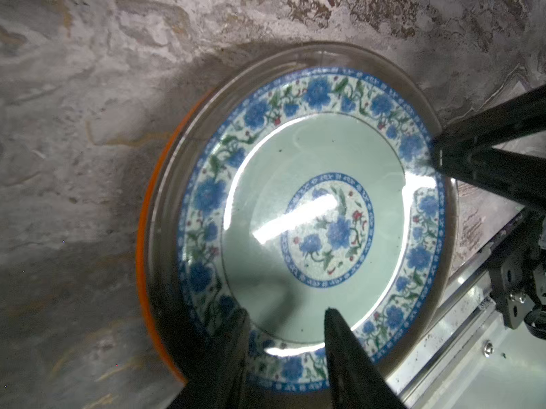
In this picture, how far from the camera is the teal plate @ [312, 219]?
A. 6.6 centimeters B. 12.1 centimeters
B. 12.1 centimeters
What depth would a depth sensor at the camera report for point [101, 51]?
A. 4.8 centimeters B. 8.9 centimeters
B. 8.9 centimeters
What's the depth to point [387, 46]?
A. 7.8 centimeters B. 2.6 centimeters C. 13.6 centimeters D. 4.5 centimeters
C. 13.6 centimeters
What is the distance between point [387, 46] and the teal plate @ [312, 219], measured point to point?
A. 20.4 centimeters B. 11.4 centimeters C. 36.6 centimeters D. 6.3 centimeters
B. 11.4 centimeters
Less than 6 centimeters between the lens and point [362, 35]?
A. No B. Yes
A. No
